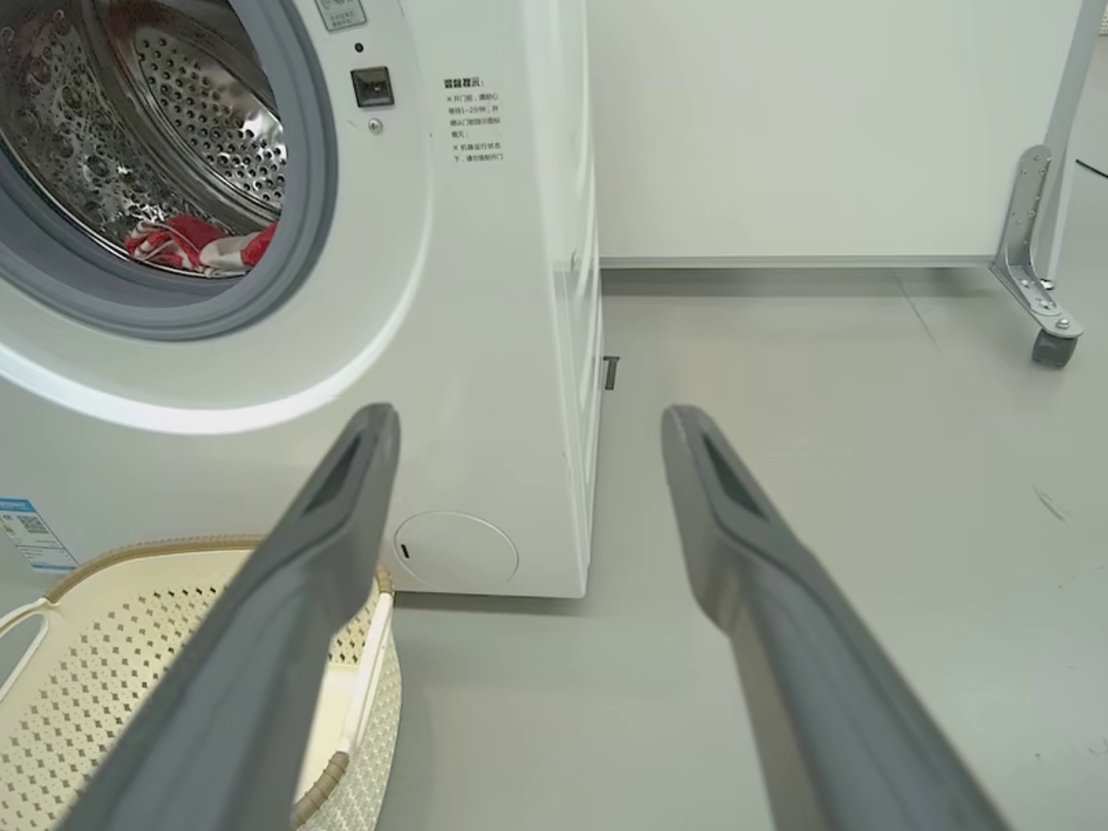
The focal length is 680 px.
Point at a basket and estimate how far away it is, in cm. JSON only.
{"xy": [13, 760], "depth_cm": 44.2}
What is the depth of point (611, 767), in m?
0.483
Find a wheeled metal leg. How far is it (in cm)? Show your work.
Position in the image: (1013, 263)
Edges: (1015, 178), (1049, 365)
Size in pixels = sqrt((1049 - 1015)^2 + (365 - 178)^2) = 190 px
Actual size: about 24.0 cm
Distance = focal length * actual size / size in pixels = 680 * 24.0 / 190 = 85.9 cm
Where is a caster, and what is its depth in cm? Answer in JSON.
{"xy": [1049, 355], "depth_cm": 79.9}
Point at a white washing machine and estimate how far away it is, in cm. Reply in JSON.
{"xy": [103, 73], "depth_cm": 70.7}
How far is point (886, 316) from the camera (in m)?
0.937
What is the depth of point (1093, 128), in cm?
138.7
